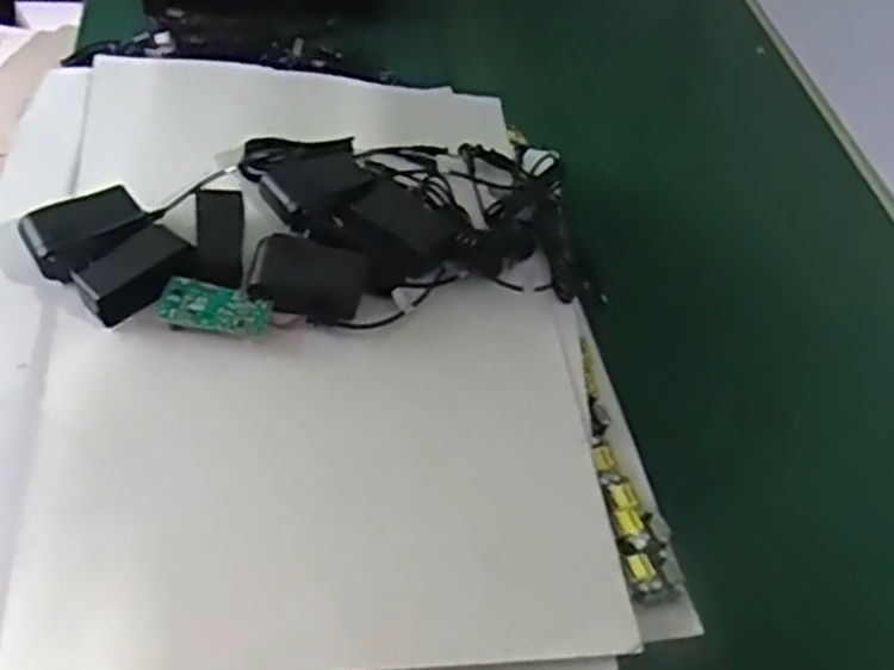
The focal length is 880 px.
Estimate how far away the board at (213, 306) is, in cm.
55.3
